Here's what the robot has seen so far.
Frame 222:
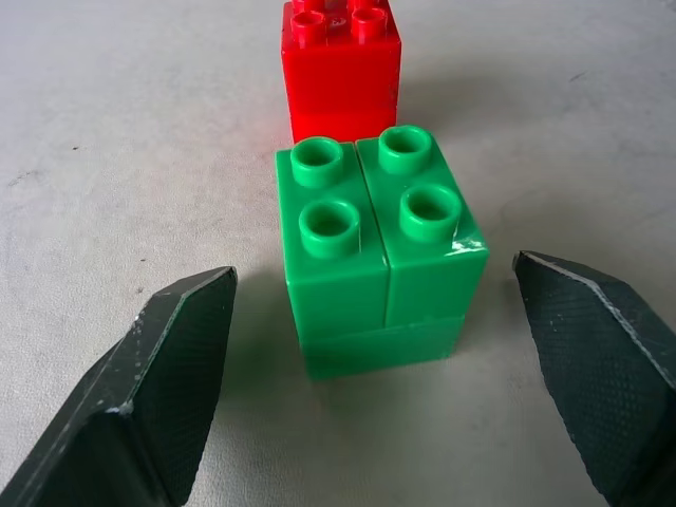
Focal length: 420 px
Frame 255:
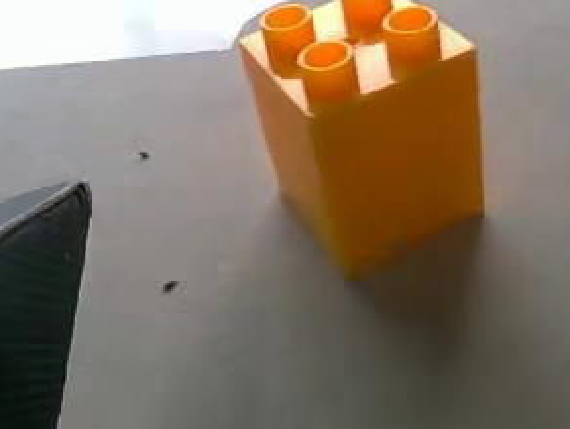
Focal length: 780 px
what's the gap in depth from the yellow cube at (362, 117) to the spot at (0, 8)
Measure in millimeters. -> 137 millimetres
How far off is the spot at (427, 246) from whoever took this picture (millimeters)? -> 150 millimetres
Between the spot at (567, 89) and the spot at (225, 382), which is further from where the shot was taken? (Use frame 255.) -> the spot at (567, 89)
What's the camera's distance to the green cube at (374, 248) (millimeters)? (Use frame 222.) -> 70 millimetres
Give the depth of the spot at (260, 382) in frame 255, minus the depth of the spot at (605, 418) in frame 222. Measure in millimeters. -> 67 millimetres
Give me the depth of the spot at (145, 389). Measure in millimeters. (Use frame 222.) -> 60 millimetres
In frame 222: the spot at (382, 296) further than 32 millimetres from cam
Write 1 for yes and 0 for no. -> 1
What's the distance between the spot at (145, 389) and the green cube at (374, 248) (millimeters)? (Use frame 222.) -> 41 millimetres
